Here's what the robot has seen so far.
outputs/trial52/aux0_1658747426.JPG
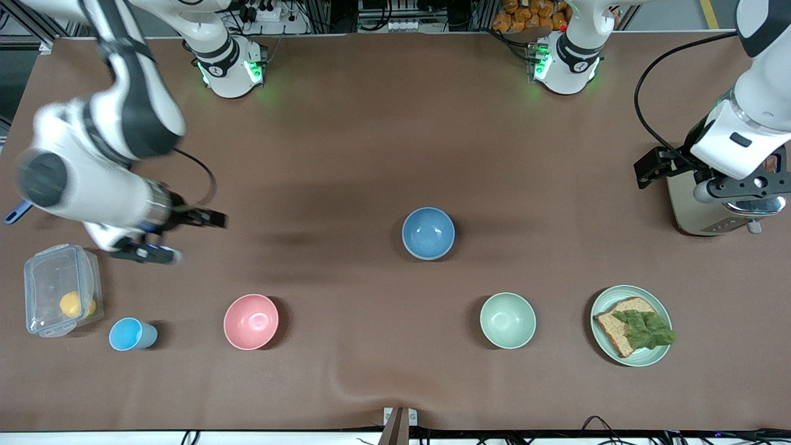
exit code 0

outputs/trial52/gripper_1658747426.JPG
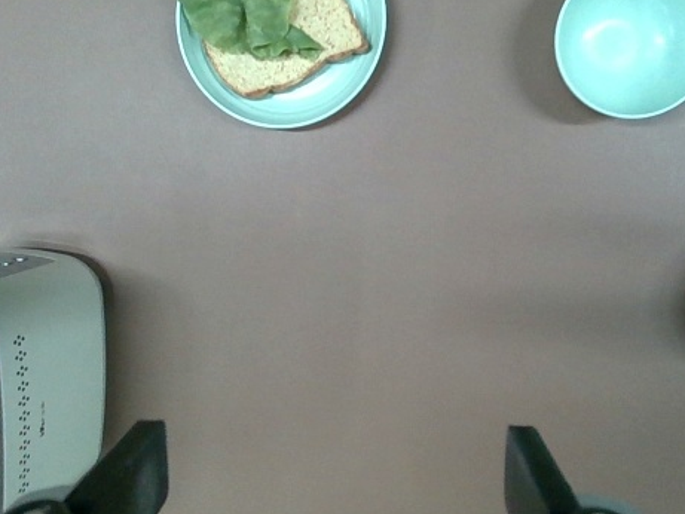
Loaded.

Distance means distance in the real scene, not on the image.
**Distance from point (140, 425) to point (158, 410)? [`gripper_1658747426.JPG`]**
0.533 m.

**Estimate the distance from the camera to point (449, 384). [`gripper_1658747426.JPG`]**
0.590 m.

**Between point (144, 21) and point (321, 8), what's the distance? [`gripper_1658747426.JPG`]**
0.184 m.

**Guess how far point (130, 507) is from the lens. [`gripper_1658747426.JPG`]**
0.134 m.

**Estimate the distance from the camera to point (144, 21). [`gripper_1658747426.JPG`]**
0.573 m.

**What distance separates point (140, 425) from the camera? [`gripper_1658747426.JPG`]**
0.149 m.

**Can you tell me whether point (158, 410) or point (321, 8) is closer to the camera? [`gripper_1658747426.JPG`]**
Point (321, 8).

